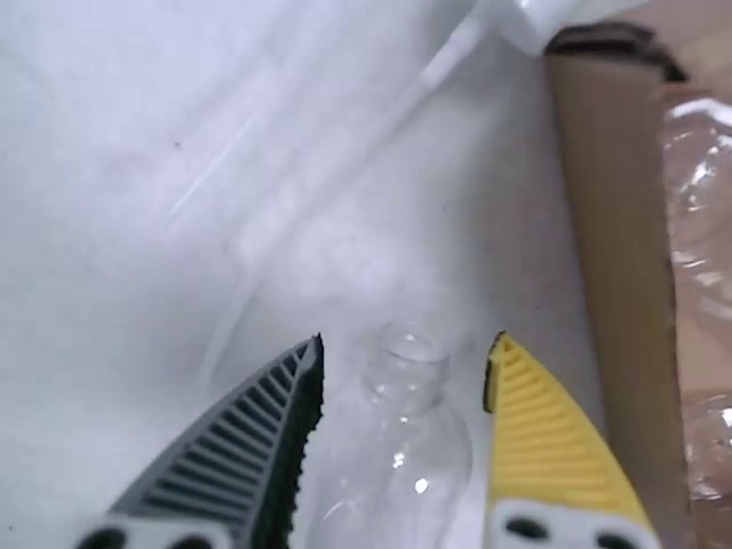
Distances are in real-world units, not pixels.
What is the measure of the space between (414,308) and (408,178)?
3.5 cm

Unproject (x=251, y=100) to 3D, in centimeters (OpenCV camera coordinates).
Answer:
(-2.7, -4.0, 11.9)

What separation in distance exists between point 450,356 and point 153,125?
0.315 feet

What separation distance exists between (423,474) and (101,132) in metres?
0.13

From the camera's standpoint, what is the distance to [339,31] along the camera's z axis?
114 mm

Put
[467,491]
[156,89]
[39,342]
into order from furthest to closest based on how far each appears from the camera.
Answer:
[467,491], [39,342], [156,89]

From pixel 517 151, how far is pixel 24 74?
115 millimetres

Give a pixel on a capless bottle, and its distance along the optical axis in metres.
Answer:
(418, 448), 0.156 metres

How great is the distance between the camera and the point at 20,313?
0.455 feet

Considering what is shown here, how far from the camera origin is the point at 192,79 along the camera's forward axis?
117 millimetres

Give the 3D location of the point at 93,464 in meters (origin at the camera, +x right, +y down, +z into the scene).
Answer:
(-0.084, 0.058, 0.158)

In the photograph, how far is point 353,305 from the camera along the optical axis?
0.14m

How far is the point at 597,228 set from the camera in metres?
0.11

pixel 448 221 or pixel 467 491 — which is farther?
pixel 467 491

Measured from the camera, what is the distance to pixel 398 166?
0.409ft

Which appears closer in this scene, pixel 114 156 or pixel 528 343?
pixel 114 156

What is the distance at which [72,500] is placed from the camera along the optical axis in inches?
6.44

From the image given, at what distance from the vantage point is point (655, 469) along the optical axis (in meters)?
0.11
